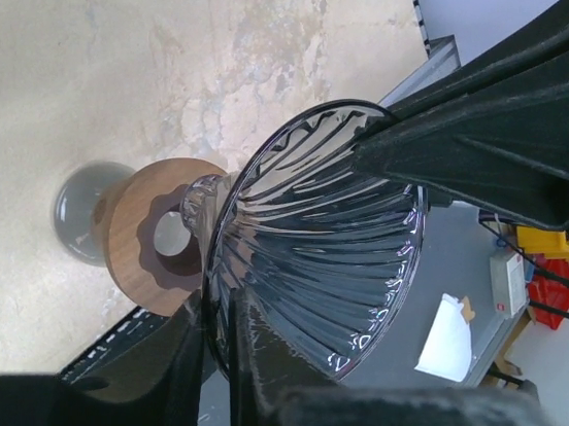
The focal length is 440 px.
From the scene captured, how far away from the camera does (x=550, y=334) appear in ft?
9.130

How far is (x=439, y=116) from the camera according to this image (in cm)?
15.2

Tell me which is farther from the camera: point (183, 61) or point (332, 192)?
point (183, 61)

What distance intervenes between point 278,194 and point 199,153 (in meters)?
0.276

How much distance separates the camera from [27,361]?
34.4 centimetres

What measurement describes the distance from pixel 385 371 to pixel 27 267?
0.516 metres

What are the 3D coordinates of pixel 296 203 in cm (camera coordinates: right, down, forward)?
(0.4, -0.4, 17.9)

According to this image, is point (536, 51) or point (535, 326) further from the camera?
point (535, 326)

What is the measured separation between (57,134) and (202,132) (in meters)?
0.137

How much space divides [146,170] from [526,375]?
9.621 feet

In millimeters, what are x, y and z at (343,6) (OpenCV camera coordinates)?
(70, -251, 548)

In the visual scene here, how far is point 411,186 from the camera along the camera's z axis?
0.617 feet

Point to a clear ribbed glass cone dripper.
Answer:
(319, 249)

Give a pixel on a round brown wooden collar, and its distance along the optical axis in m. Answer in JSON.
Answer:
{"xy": [138, 239], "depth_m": 0.251}

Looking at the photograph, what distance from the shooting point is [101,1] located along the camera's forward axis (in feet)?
1.178

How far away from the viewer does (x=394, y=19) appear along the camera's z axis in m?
0.614

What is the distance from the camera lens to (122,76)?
1.236ft

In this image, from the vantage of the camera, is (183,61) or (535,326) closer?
(183,61)

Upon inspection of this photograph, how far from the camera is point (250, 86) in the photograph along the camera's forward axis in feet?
1.534
